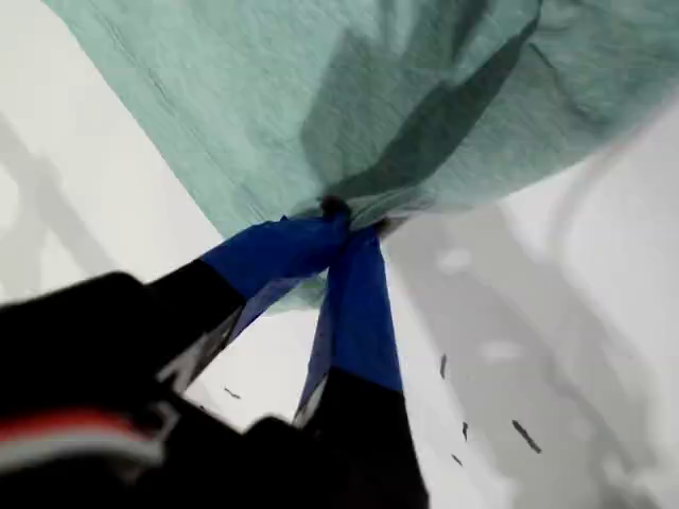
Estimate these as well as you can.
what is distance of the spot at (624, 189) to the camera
16.1 cm

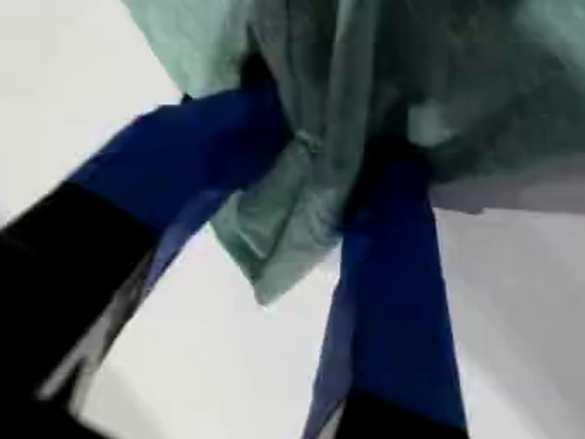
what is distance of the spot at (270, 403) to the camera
20.0 cm

